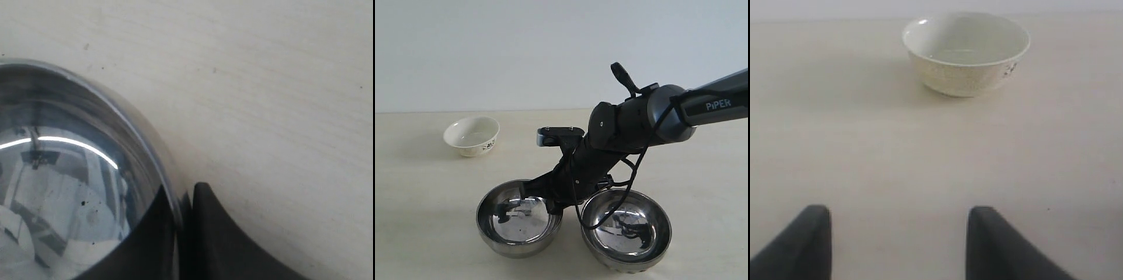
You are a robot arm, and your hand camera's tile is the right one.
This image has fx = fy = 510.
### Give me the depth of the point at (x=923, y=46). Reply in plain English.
The point at (x=923, y=46) sits about 543 millimetres away.

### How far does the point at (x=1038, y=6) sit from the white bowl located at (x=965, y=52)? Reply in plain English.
It comes to 182 millimetres.

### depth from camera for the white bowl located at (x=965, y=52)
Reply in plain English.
The camera is 566 millimetres from the white bowl located at (x=965, y=52).

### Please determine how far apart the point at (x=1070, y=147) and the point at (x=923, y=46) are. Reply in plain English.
It comes to 193 millimetres.

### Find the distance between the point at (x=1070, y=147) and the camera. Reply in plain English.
Looks like 448 millimetres.

